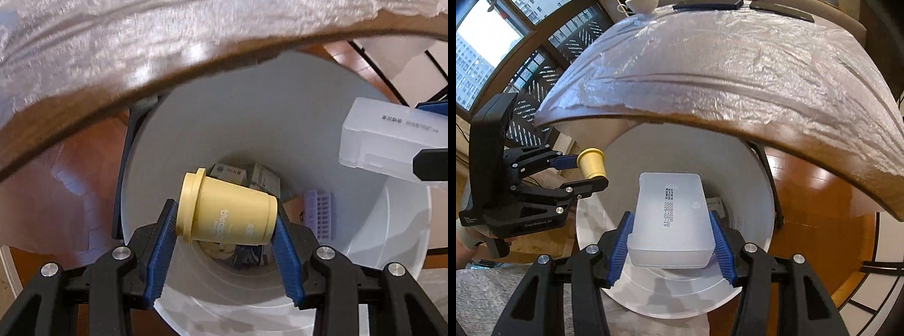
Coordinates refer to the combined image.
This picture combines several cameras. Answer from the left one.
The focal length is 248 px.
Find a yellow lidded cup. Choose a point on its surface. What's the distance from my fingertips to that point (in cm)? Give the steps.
Where the fingertips would meet: at (220, 213), depth ≈ 13.1 cm
Yellow lidded cup: at (228, 214), depth ≈ 9.8 cm
Forward = object depth − fingertip depth = 9.8 − 13.1 = -3.3 cm
Right of the fingertips ≈ 0.3 cm
Down from the fingertips ≈ -0.8 cm
Straight-line distance = √(forward² + right² + down²) = √((-3.3)² + 0.3² + (-0.8)²) = 3.4 cm
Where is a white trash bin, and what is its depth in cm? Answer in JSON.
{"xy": [385, 248], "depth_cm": 20.3}
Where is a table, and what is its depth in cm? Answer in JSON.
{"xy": [143, 6], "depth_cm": 12.2}
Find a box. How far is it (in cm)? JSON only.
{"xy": [392, 143], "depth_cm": 10.9}
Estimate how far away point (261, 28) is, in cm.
12.4
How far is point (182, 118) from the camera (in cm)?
20.4
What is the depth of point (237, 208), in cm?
9.9
